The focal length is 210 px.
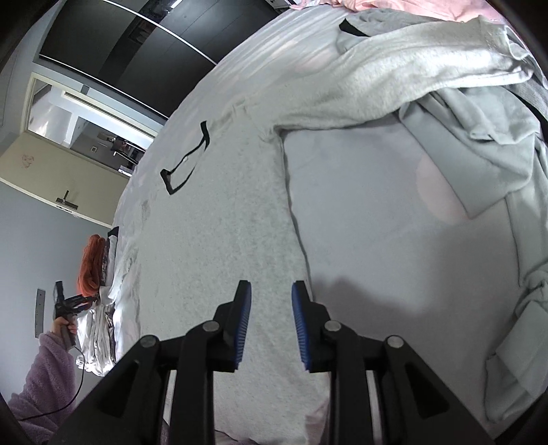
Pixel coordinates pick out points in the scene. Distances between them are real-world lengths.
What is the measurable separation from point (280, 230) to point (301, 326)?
12.3 cm

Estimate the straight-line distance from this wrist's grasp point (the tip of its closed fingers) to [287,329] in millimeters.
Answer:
59

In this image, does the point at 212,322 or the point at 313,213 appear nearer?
the point at 212,322

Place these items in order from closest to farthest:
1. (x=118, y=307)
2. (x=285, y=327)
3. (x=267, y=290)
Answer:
1. (x=285, y=327)
2. (x=267, y=290)
3. (x=118, y=307)

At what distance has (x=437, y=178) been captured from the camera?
11.9 centimetres

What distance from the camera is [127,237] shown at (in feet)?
2.043

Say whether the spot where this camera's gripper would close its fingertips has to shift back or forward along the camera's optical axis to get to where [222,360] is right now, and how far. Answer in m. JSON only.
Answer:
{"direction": "back", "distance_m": 0.064}

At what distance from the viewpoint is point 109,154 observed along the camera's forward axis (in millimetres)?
3396

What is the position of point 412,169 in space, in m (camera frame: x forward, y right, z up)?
(0.134, 0.112, 0.049)

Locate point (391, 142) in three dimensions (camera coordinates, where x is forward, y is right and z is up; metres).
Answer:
(0.151, 0.106, 0.078)

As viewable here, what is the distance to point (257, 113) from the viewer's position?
0.301m

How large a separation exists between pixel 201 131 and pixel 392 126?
42.1 centimetres

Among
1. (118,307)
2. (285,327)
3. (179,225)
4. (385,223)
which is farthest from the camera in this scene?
(118,307)

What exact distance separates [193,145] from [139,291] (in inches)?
14.46

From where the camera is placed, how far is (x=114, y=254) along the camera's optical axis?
0.734 meters

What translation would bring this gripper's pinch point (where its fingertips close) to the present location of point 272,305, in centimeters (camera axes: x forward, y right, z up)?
(5.2, 0.0, -3.0)

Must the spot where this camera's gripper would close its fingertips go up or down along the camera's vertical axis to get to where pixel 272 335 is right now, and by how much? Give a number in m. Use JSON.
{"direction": "down", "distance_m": 0.056}

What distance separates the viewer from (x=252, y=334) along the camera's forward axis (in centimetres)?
18.5

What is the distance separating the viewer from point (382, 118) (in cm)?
16.2

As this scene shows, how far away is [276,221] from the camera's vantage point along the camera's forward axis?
207mm

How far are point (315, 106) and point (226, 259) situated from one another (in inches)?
8.29

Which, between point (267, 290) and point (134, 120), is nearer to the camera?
point (267, 290)

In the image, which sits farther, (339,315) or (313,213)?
(313,213)

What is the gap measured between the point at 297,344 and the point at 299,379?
3.2 centimetres

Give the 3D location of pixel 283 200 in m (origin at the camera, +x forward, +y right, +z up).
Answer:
(0.209, 0.012, 0.030)

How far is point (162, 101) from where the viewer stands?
1.492 metres

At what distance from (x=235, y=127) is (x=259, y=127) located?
0.233 feet
